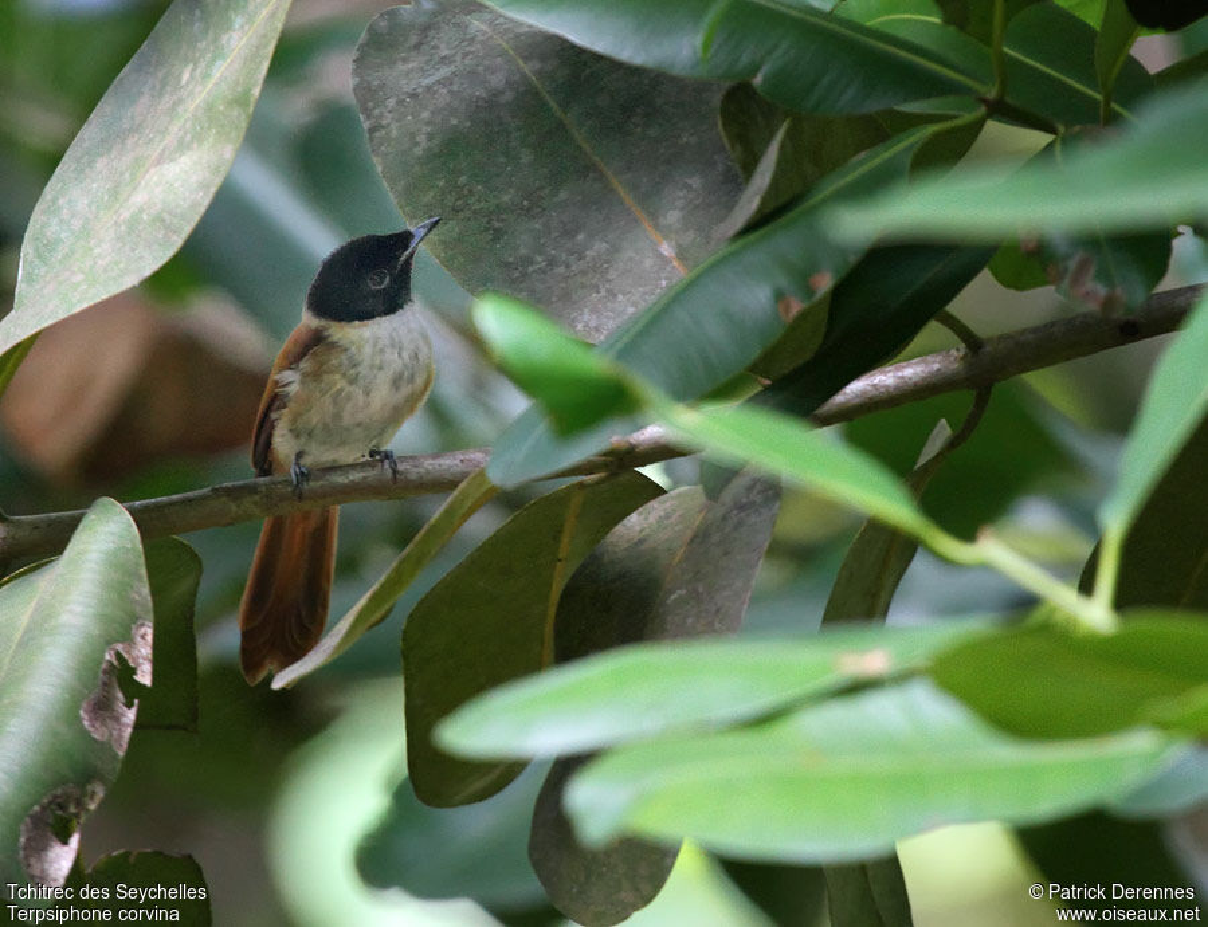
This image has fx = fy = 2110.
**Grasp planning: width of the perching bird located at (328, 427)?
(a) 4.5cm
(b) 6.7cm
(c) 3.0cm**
(a)

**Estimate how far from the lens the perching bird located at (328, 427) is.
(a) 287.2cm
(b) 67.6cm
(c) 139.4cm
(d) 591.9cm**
(b)

